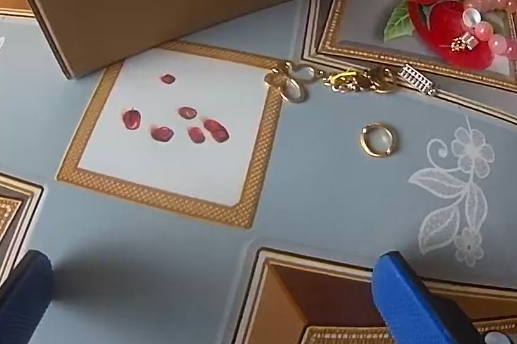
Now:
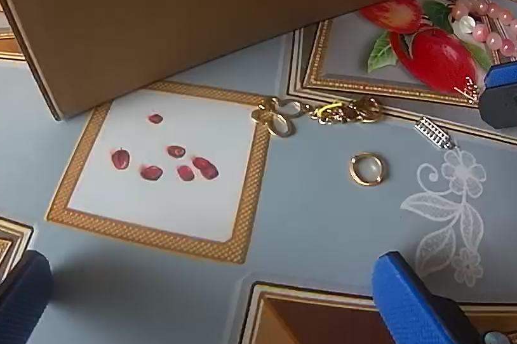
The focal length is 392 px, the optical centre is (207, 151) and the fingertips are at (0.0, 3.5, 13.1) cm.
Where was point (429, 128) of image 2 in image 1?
[441, 102]
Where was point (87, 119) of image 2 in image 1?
[99, 78]
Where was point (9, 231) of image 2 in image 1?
[19, 191]
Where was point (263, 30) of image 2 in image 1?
out of view
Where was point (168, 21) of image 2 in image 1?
out of view
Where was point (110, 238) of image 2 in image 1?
[119, 199]
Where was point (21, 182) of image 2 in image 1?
[31, 141]
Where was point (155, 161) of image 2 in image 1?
[166, 122]
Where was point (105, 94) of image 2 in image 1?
[118, 53]
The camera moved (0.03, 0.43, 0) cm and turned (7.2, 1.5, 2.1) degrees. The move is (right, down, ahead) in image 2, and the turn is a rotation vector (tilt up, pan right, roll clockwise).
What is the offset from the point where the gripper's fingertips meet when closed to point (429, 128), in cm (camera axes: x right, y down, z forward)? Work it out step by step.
Same point in image 1: (441, 102)
Lens distortion: too large to triangulate
Estimated depth ≈ 14.4 cm
Right of the camera ≈ 9.2 cm
Down from the camera ≈ -1.0 cm
From the fingertips = (right, down, depth) − fingertips = (9.2, -1.0, 14.4) − (0.0, 3.5, 13.1) = (9.2, -4.5, 1.3) cm
Would the fingertips close on that exact spot? no
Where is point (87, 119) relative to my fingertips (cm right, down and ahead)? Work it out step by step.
Same point in image 1: (99, 78)
Lens distortion: too large to triangulate
Estimated depth ≈ 14.8 cm
Right of the camera ≈ -4.7 cm
Down from the camera ≈ -1.3 cm
From the fingertips = (right, down, depth) − fingertips = (-4.7, -1.3, 14.8) − (0.0, 3.5, 13.1) = (-4.7, -4.8, 1.7) cm
Would the fingertips close on that exact spot? no
